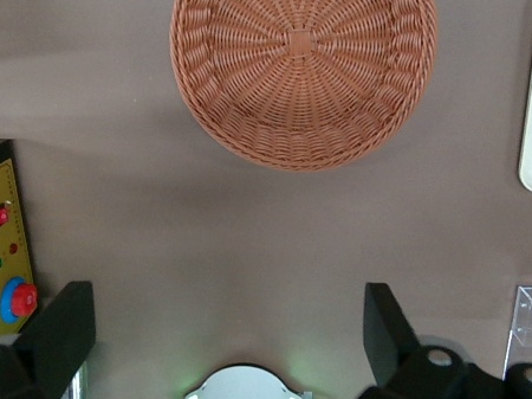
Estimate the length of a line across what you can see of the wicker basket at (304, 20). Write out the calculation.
Real size: about 28.7 cm
Edges: (172, 35), (435, 35)
Apparent size = 435 - 172 = 263 px
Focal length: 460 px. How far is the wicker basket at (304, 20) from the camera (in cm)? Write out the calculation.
Depth = focal length * real size / apparent size = 460 * 28.7 / 263 = 50.2 cm
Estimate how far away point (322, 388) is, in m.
0.714
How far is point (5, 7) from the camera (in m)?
0.556
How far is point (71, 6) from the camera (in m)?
0.553
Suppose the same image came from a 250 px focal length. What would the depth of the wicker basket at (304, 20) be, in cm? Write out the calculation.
Depth = focal length * real size / apparent size = 250 * 28.7 / 263 = 27.3 cm
